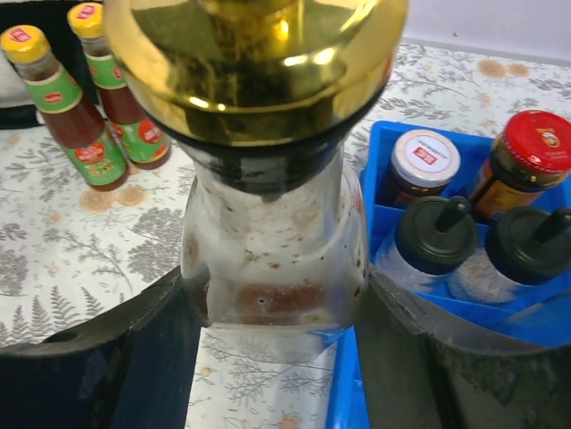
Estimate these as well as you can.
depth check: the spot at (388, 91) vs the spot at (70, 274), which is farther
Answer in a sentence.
Between the spot at (388, 91) and the spot at (70, 274), the more distant from the lens is the spot at (388, 91).
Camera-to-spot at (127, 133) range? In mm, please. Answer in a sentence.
The camera is separated from the spot at (127, 133) by 409 mm.
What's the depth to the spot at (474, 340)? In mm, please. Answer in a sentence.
The spot at (474, 340) sits 72 mm from the camera.
